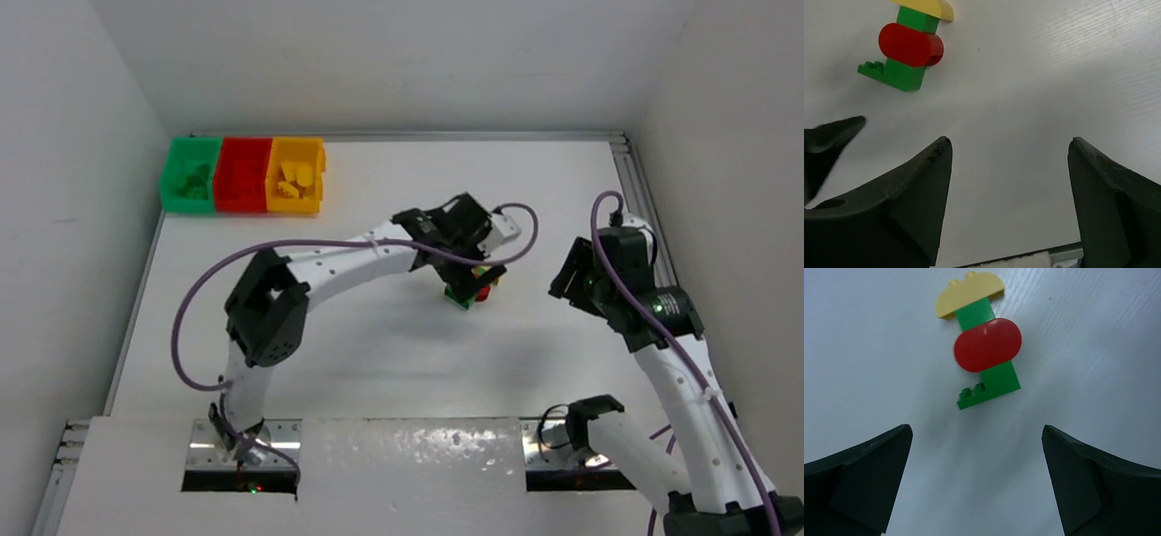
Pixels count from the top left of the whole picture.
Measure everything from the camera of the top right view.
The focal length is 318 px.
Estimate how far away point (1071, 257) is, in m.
0.345
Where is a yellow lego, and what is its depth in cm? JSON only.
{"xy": [922, 1], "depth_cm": 31.2}
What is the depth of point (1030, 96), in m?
0.333
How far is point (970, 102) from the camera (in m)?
0.349
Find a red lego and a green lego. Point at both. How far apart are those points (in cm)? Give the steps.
Red lego: pixel (910, 45), depth: about 31.9 cm
Green lego: pixel (893, 73), depth: about 33.0 cm
Gap in the image plane: about 3.5 cm
Depth gap = 33.0 - 31.9 = 1.1 cm
Distance = sqrt(gap in the image plane^2 + depth gap^2) = sqrt(3.5^2 + 1.1^2) = 3.7 cm
